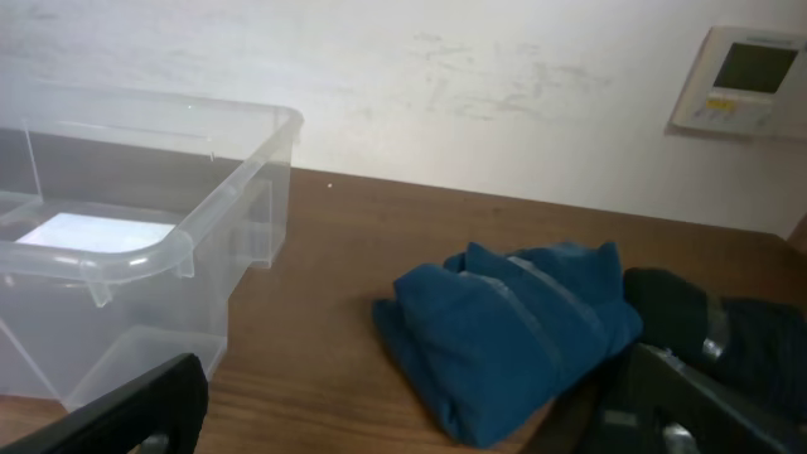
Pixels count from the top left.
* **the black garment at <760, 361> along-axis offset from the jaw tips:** 18.0 centimeters.
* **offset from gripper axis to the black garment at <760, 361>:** 28.7 centimeters right, 16.2 centimeters down.
